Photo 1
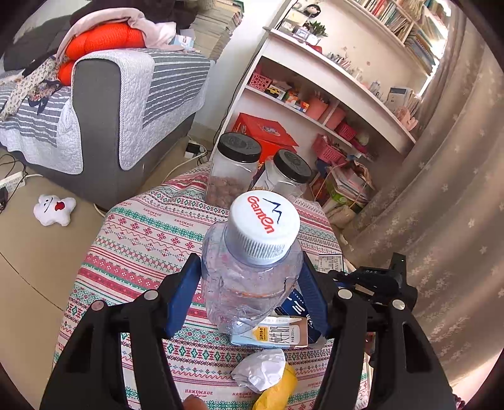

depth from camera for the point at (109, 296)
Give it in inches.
8.6 inches.
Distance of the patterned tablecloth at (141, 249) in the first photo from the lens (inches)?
11.9 inches.
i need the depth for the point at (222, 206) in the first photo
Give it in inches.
18.1 inches.
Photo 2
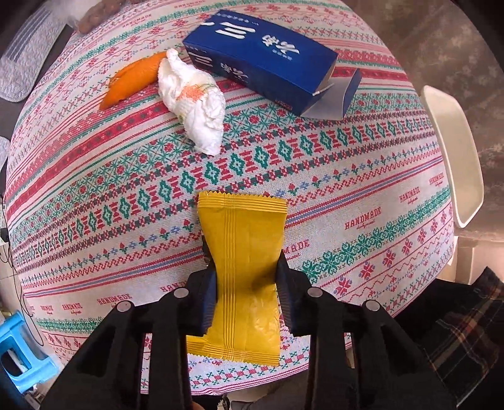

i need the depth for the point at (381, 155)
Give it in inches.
5.8 inches.
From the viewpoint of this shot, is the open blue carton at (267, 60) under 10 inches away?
Yes.
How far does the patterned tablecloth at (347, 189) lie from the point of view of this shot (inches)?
5.5 inches.
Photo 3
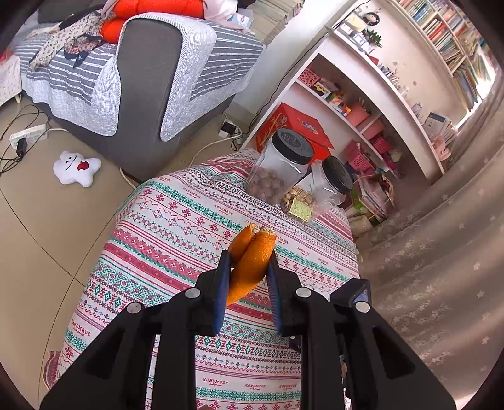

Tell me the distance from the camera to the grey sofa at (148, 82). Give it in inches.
12.3 inches.
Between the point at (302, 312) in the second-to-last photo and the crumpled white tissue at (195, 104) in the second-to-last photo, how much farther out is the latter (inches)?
1.9 inches.
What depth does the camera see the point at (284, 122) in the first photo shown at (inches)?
45.9 inches.
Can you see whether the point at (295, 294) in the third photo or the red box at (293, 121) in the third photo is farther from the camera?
The red box at (293, 121) in the third photo.
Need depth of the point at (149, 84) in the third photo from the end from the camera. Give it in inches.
14.3 inches.
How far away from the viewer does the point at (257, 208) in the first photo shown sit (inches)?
3.5 inches.
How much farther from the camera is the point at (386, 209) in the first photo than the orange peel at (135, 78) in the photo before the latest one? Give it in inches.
25.5 inches.
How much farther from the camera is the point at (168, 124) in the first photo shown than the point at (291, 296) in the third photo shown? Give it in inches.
22.1 inches.
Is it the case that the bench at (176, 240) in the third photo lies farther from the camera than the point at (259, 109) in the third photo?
No.
